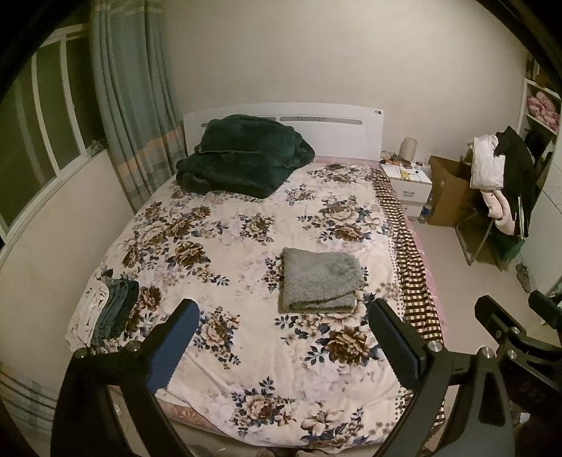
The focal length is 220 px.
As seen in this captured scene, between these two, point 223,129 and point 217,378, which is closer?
point 217,378

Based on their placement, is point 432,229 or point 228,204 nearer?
point 228,204

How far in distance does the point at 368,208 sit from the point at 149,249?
3.891ft

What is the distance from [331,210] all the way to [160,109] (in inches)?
60.83

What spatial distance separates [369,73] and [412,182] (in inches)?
36.91

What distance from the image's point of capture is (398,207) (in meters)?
1.110

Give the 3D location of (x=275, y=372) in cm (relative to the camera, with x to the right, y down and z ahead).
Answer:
(-1.8, 41.3, 56.7)

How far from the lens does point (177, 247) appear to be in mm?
948

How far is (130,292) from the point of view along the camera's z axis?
2.362 feet

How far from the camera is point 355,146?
1552mm

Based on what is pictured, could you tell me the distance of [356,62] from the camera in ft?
3.819

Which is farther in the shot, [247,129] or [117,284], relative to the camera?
[247,129]

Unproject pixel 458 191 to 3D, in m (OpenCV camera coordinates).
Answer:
(1.488, -0.396, 1.328)

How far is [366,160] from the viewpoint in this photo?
1.598 metres

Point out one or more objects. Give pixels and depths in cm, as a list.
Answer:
- floral bed cover (246, 253): 92.0 cm
- cardboard box (446, 190): 137.1 cm
- dark green blanket (242, 158): 125.4 cm
- white nightstand (407, 182): 142.7 cm

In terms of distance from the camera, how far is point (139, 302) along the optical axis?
2.393ft

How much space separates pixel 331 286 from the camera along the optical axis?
71.2cm

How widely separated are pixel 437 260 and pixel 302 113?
1.573 metres
